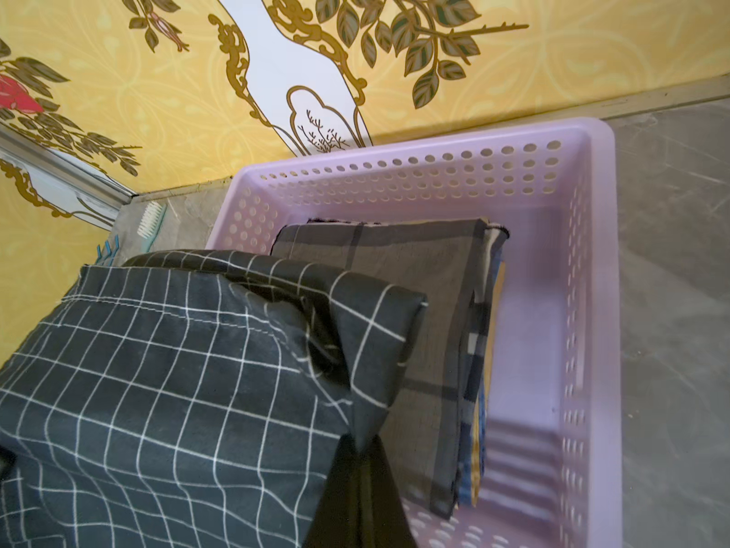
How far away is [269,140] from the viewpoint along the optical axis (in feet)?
1.394

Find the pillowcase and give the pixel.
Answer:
[171, 379]

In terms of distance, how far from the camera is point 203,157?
1.571 feet

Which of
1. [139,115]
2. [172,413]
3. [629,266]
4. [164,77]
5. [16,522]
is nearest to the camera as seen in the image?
[172,413]

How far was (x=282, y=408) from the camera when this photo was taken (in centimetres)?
11.3

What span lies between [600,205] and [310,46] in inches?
11.16

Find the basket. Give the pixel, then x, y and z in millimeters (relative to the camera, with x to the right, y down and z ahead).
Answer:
(594, 284), at (124, 6, 173)

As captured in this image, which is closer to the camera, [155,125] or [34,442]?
[34,442]

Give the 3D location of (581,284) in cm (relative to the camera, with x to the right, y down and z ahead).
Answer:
(13.5, 0.6, 19.9)

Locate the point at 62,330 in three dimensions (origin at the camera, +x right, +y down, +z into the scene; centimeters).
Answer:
(-16.9, 3.0, 16.3)

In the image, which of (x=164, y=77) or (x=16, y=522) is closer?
(x=16, y=522)

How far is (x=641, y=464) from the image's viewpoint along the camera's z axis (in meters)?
0.199

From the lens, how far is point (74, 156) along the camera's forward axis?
54.0 cm

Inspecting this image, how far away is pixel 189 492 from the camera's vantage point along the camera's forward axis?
12.1 centimetres

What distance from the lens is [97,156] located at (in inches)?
20.74

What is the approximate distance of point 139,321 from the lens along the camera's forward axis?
0.499 feet

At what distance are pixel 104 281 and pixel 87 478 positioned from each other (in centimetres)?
9.2

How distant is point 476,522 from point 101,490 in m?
0.220

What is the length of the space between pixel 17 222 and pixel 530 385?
828mm
